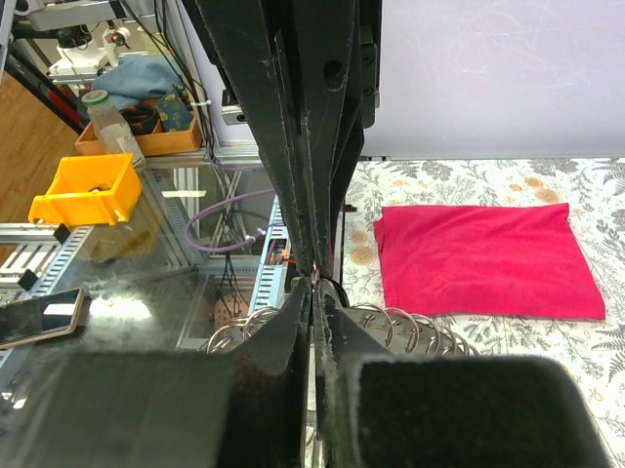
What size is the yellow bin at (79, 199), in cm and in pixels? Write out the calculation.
Actual size ≈ 16.7 cm
Edge pixels: (48, 190), (141, 188)
Apparent size = √((141 − 48)² + (190 − 188)²) = 93 px
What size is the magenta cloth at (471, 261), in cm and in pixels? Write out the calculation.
Actual size ≈ 29.3 cm
Edge pixels: (381, 261), (585, 261)
Apparent size = 585 − 381 = 204 px
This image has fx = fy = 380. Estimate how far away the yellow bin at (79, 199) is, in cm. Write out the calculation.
Distance = focal length × actual size / apparent size = 380 × 16.7 / 93 = 68.2 cm
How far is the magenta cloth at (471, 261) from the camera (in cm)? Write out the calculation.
Distance = focal length × actual size / apparent size = 380 × 29.3 / 204 = 54.6 cm
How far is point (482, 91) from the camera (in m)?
0.73
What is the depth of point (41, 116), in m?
2.06
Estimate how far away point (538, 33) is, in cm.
64.5
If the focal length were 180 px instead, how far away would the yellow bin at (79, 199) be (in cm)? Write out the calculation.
Distance = focal length × actual size / apparent size = 180 × 16.7 / 93 = 32.3 cm
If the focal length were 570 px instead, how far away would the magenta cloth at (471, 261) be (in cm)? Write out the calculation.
Distance = focal length × actual size / apparent size = 570 × 29.3 / 204 = 81.9 cm
